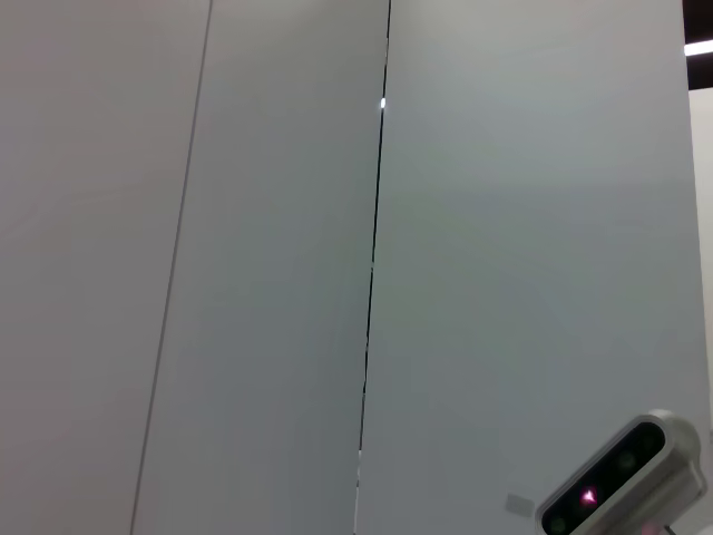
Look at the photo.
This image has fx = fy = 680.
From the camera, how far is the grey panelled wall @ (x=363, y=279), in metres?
About 0.902 metres
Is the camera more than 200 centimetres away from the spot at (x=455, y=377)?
No
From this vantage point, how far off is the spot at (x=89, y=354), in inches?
About 18.6 inches
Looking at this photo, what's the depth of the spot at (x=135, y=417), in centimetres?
About 50.8 centimetres
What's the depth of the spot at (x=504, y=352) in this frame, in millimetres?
About 829 millimetres
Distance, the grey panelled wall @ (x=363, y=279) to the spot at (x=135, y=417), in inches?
About 17.5 inches
